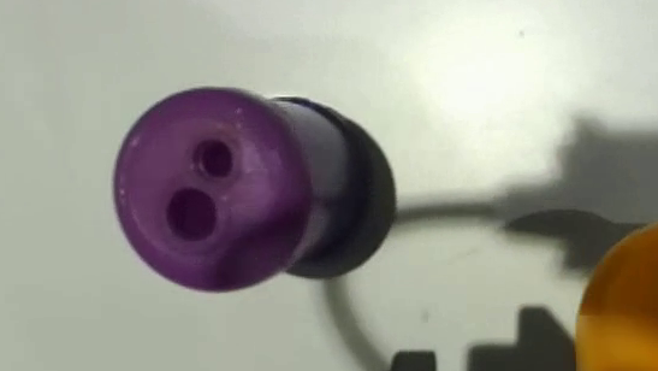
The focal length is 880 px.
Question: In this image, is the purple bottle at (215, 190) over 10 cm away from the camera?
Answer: Yes

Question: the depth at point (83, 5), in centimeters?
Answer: 27.4

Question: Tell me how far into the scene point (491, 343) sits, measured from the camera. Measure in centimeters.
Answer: 24.5

